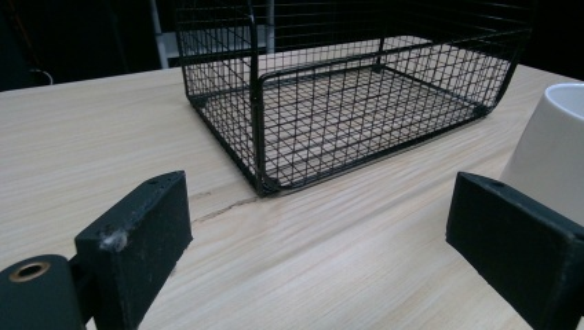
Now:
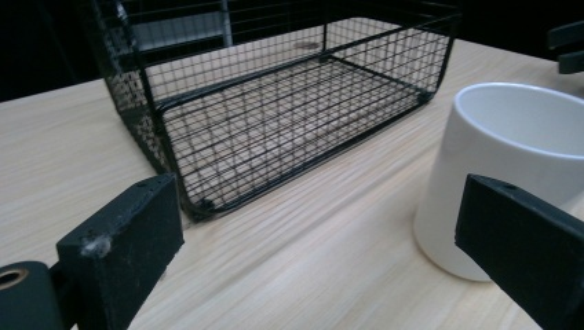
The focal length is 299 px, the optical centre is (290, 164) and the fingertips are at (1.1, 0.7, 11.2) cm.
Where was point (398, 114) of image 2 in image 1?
[455, 123]
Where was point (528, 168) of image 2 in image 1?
out of view
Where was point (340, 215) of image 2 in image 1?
[402, 206]
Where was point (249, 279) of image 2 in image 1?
[316, 252]
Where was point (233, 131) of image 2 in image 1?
[299, 115]
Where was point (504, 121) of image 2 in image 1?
out of view
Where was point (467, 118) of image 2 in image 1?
[565, 110]
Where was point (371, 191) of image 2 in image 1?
[431, 189]
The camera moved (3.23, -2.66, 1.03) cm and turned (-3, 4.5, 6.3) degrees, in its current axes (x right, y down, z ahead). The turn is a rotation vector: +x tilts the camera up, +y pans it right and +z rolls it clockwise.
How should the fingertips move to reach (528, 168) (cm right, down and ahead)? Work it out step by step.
In image 1: out of view, so can't triangulate
Estimated depth ≈ 12.5 cm
Right of the camera ≈ 10.1 cm
Down from the camera ≈ 0.2 cm
Offset = (right, down, depth) - fingertips = (10.1, 0.2, 12.5) - (1.1, 0.7, 11.2) = (9.0, -0.5, 1.3) cm
Between the fingers? no
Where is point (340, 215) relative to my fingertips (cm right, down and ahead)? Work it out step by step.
In image 1: (402, 206)
Lens distortion: small
With the camera's turn undone = (402, 206) rotated by (3, -4.5, -6.3) degrees = (378, 178)
Shift in x = 378 - 340 = 38 px
Pixels from centre = 378 - 290 = 88 px
Depth = (focal length · move right - pixels from centre · move ahead) / shift = (299 · 3.23 - 88 · 1.03) / 38 = (965.77 - 90.64) / 38 = 875.13 / 38 = 23.0 cm
Right of the camera = (x - centre x) · depth / focal length = (340 - 290) · 23.0 / 299 = 3.8 cm
Down from the camera = (y - centre y) · depth / focal length = (215 - 164) · 23.0 / 299 = 3.9 cm
Offset = (right, down, depth) - fingertips = (3.8, 3.9, 23.0) - (1.1, 0.7, 11.2) = (2.7, 3.2, 11.8) cm
Between the fingers? no
